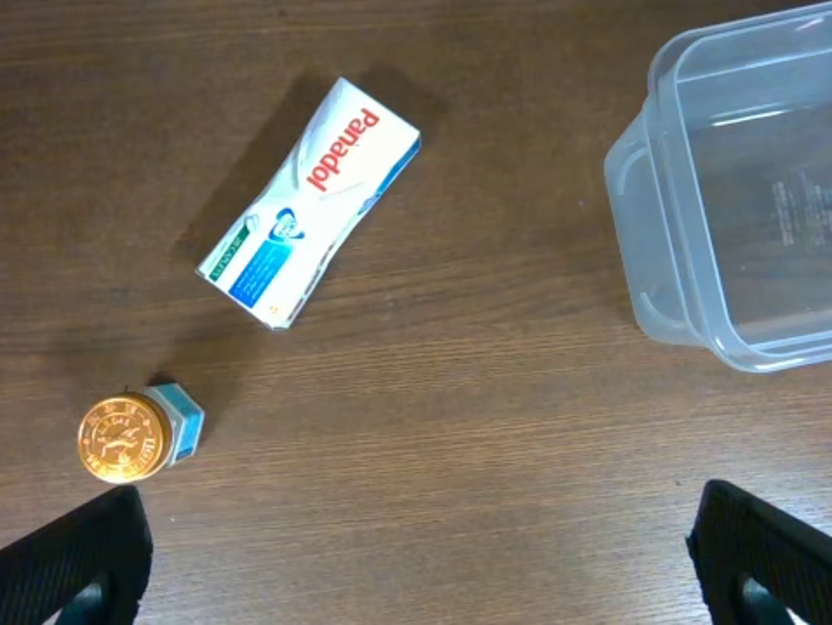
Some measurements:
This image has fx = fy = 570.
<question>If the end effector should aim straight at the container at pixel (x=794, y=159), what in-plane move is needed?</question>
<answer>Translate 20.5 centimetres right and 1.3 centimetres up.</answer>
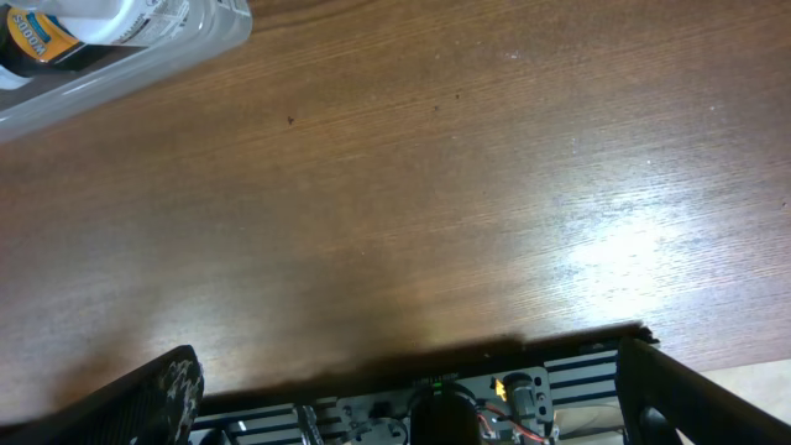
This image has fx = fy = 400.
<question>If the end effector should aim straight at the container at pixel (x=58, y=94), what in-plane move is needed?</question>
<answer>Translate 27.1 centimetres left and 3.1 centimetres up.</answer>
